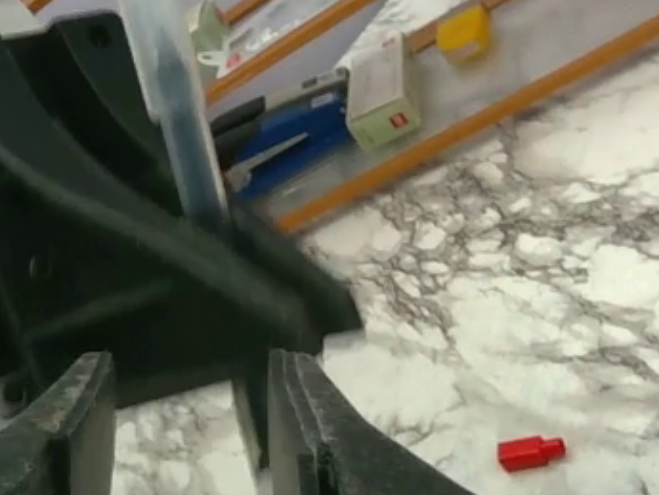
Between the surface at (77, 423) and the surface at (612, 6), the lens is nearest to the surface at (77, 423).
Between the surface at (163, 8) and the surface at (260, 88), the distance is 66cm.
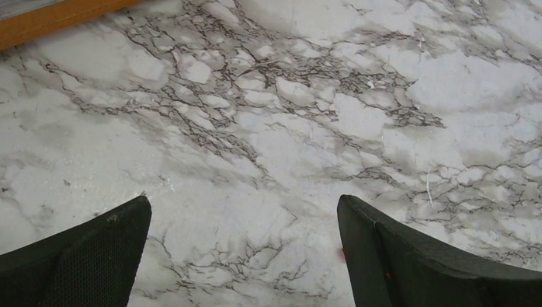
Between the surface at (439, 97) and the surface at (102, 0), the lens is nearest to the surface at (102, 0).
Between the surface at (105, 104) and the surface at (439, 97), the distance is 33cm.
